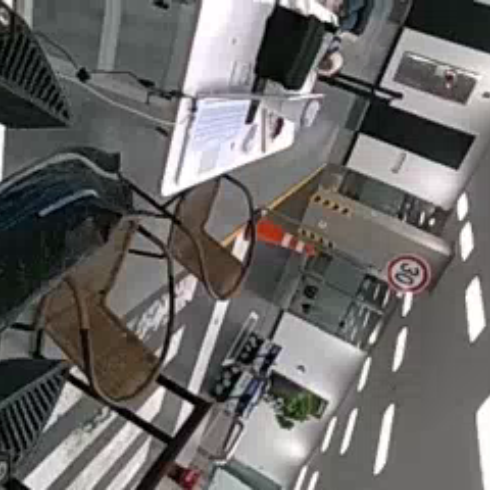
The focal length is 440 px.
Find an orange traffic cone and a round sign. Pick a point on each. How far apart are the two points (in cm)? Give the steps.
Orange traffic cone: pixel (272, 233), depth ≈ 493.1 cm
Round sign: pixel (407, 268), depth ≈ 493.7 cm
Difference across the image ≈ 155.9 cm
Depth difference = 493.7 - 493.1 = 0.6 cm
Distance = sqrt(difference across the image^2 + depth difference^2) = sqrt(155.9^2 + 0.6^2) = 155.9 cm
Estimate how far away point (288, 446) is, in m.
10.409
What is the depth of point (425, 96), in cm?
838.9
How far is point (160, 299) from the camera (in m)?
3.504
